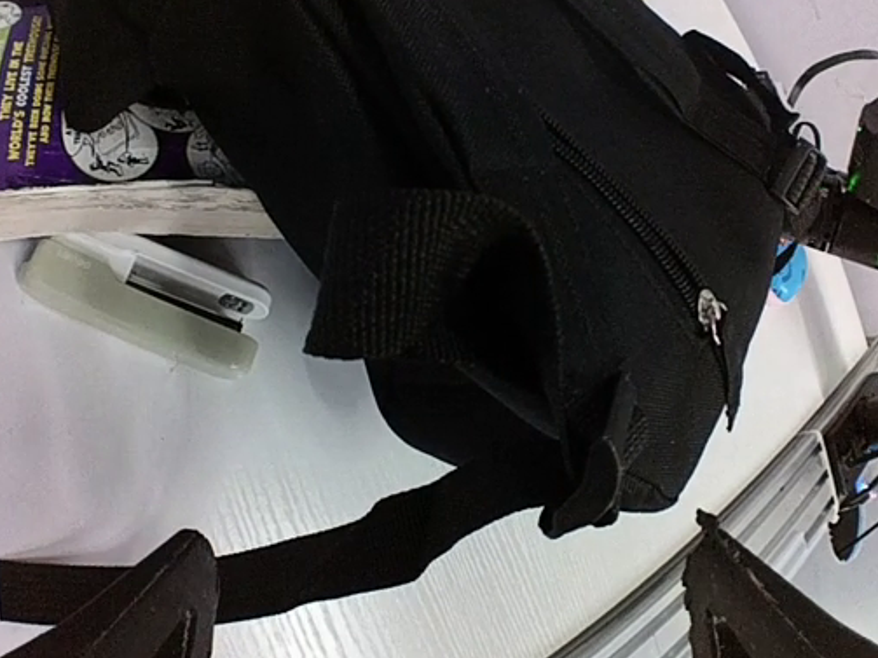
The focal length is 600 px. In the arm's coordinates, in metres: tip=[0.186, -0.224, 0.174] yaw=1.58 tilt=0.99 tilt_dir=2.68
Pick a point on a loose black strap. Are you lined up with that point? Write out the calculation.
Loose black strap: pixel (353, 554)
Going straight down, the gripper lands at: (231, 513)
Offset right in the picture ≈ 0.010 m
Offset up in the picture ≈ -0.005 m
Picture right, in the arm's axes = (cos(yaw), sin(yaw)) = (cos(1.58), sin(1.58)) = (-0.009, 1.000)
Picture up, in the arm's axes = (-sin(yaw), cos(yaw)) = (-1.000, -0.009)
Move = offset right × picture right + offset up × picture up = 0.010 × (-0.009, 1.000) + (-0.005) × (-1.000, -0.009) = (0.005, 0.010) m
New position = tip + move = (0.186, -0.224) + (0.005, 0.010) = (0.191, -0.214) m
Distance to move = √(0.005² + 0.010²) = 0.011 m
Lined up (within 0.02 m)? 0.011 < 0.02, so yes
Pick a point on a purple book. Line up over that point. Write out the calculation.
Purple book: pixel (35, 100)
Going straight down, the gripper lands at: (231, 513)
Offset right in the picture ≈ -0.117 m
Offset up in the picture ≈ 0.148 m
Picture right, in the arm's axes = (cos(yaw), sin(yaw)) = (cos(1.58), sin(1.58)) = (-0.009, 1.000)
Picture up, in the arm's axes = (-sin(yaw), cos(yaw)) = (-1.000, -0.009)
Move = offset right × picture right + offset up × picture up = -0.117 × (-0.009, 1.000) + 0.148 × (-1.000, -0.009) = (-0.147, -0.118) m
New position = tip + move = (0.186, -0.224) + (-0.147, -0.118) = (0.039, -0.342) m
Distance to move = √((-0.147)² + (-0.118)²) = 0.189 m
Lined up before the move (within 0.02 m)? 0.189 ≥ 0.02, so no
